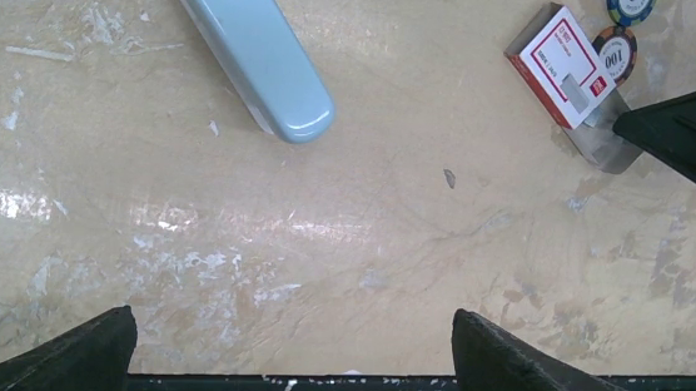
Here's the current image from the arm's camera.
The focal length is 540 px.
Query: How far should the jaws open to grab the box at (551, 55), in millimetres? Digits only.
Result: 42
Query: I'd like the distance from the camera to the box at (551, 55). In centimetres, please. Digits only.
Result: 30.6
